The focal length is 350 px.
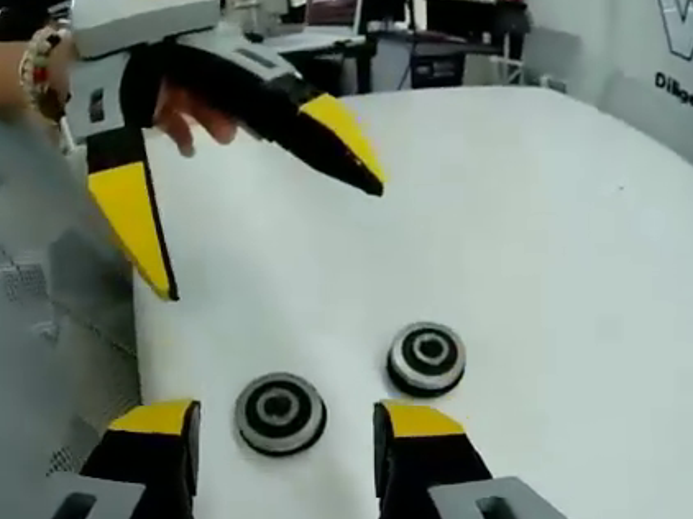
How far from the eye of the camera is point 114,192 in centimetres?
10.1

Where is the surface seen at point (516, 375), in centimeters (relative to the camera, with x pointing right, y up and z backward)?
(10.6, -7.1, -18.6)

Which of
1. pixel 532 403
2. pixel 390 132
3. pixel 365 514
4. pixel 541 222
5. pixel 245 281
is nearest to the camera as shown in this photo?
pixel 365 514

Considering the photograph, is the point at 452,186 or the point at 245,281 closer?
the point at 245,281

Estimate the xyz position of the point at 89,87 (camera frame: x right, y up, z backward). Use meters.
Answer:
(-0.110, 0.075, -0.107)

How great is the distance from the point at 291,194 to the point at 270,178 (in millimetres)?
45

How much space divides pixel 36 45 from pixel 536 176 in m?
0.523

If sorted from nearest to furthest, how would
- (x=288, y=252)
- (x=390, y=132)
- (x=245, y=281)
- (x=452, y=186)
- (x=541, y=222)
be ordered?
(x=245, y=281), (x=288, y=252), (x=541, y=222), (x=452, y=186), (x=390, y=132)

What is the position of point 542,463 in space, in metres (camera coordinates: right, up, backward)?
(0.110, -0.110, -0.142)

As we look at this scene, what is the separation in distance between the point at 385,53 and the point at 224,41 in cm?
210.1

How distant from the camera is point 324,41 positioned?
593 millimetres

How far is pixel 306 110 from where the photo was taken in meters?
0.135

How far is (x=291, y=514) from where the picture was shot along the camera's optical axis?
12.6 cm

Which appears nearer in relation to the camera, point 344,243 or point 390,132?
point 344,243

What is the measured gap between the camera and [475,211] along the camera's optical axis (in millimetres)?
321

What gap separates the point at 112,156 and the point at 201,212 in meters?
0.215

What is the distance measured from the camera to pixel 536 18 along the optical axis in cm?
166.2

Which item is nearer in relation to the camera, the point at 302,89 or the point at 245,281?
the point at 302,89

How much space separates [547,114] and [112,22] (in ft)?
2.648

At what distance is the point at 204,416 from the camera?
0.161 meters

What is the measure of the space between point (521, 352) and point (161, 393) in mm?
219

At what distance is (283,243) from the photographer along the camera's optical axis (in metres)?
0.276

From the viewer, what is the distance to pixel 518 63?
6.363 ft
